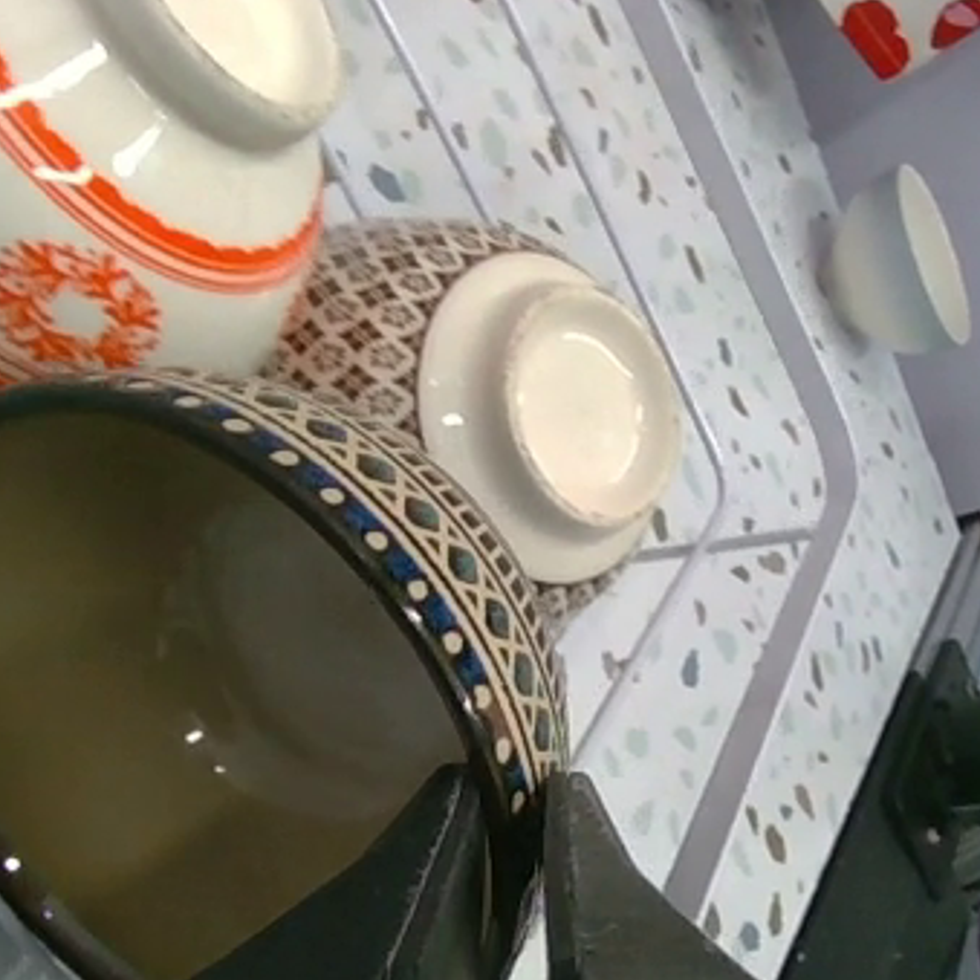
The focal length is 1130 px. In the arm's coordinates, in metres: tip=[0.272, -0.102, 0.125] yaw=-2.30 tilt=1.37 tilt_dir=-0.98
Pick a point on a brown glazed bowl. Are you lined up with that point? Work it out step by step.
Brown glazed bowl: pixel (180, 666)
Spot straight below the gripper: (251, 838)
Offset right in the picture ≈ -0.014 m
Offset up in the picture ≈ 0.026 m
Picture right, in the arm's axes = (cos(yaw), sin(yaw)) = (cos(-2.30), sin(-2.30)) = (-0.666, -0.746)
Picture up, in the arm's axes = (-sin(yaw), cos(yaw)) = (0.746, -0.666)
Move = offset right * picture right + offset up * picture up = -0.014 * (-0.666, -0.746) + 0.026 * (0.746, -0.666) = (0.029, -0.007) m
Target = tip + move = (0.272, -0.102) + (0.029, -0.007) = (0.301, -0.109) m
Distance to move = sqrt(0.029^2 + (-0.007)^2) = 0.030 m
Lined up (within 0.02 m)? 0.030 >= 0.02, so no
